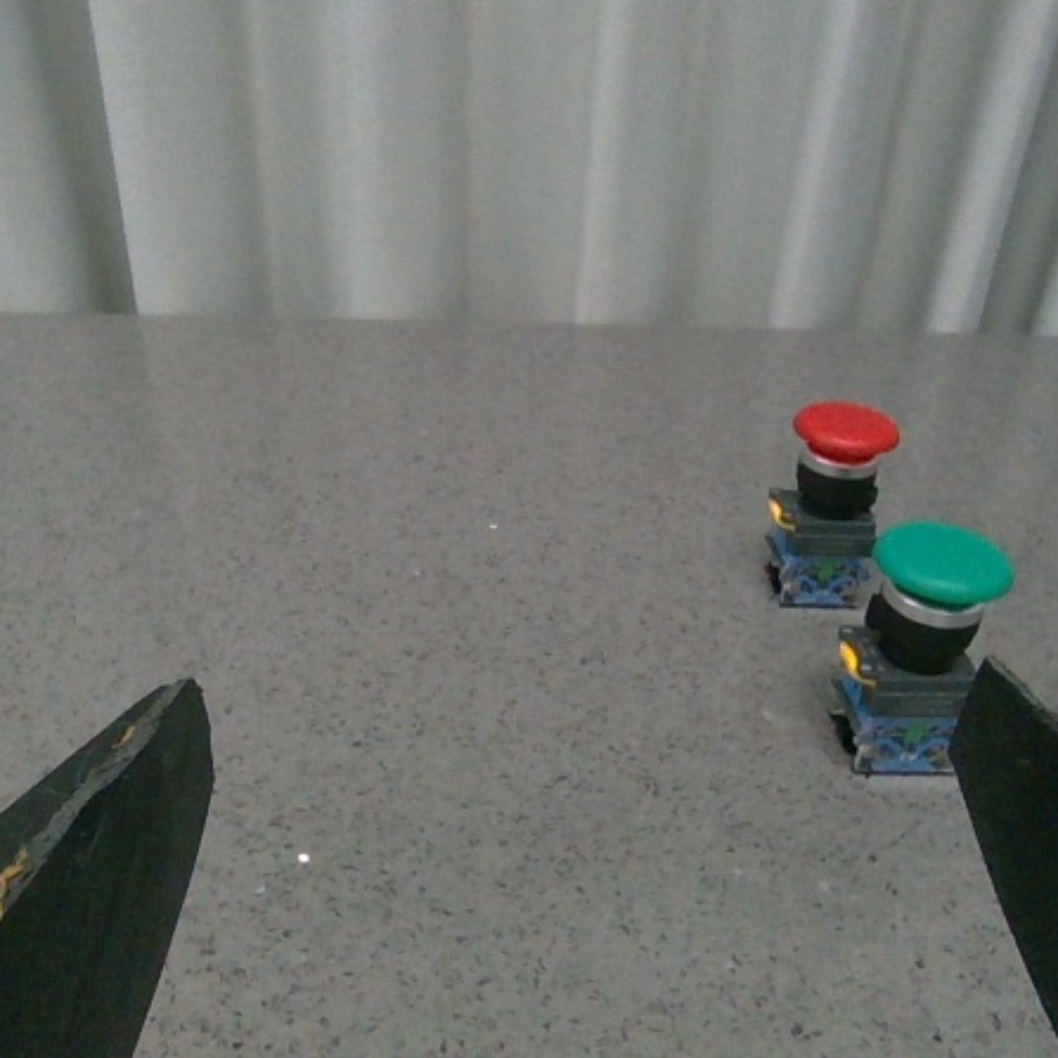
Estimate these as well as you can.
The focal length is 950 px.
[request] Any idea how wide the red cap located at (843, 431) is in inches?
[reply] 1.4 in
